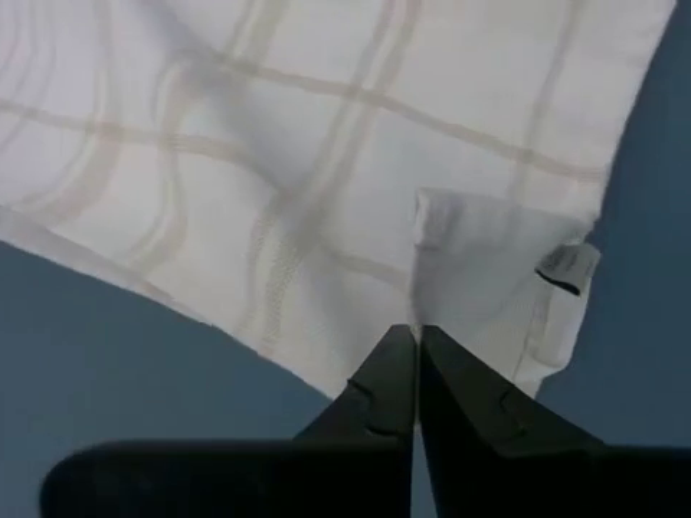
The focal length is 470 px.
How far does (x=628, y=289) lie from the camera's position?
0.204 meters

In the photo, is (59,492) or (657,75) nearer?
(59,492)

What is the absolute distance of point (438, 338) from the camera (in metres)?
0.094

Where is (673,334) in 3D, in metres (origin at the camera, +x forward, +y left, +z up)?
(0.201, -0.147, -0.034)

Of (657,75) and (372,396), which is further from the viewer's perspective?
(657,75)

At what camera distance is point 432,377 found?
0.274ft

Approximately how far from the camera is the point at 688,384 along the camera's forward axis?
0.202 metres

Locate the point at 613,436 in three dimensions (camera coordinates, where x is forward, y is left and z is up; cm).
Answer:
(21.2, -12.6, -8.4)

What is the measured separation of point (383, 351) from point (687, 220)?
0.588ft

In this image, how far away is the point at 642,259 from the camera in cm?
20.1

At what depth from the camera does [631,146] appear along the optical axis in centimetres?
19.5

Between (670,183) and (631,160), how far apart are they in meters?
0.019

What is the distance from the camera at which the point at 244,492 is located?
0.036 meters

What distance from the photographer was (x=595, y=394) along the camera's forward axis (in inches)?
8.38

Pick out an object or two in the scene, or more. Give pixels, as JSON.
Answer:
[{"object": "small sewn tag", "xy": [567, 274]}]

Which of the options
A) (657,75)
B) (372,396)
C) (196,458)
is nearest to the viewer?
(196,458)

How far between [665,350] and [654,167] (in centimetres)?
8.2
